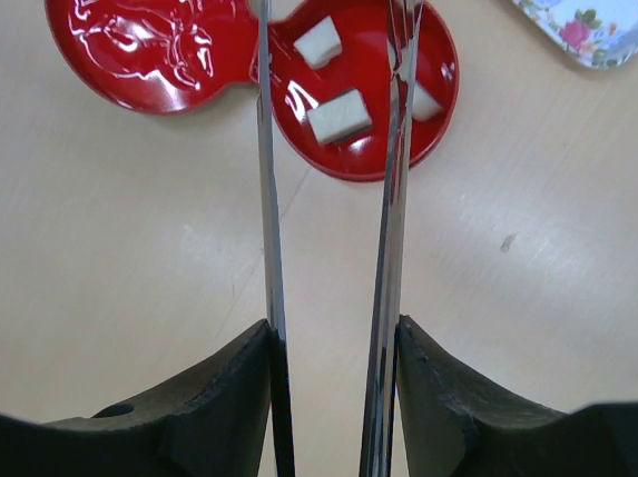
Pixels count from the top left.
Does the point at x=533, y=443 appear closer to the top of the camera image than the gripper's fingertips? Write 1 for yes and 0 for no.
0.
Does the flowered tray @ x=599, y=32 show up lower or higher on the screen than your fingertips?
Higher.
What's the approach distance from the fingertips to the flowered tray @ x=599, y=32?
19.5cm.
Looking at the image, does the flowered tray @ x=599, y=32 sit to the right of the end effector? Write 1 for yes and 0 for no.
1
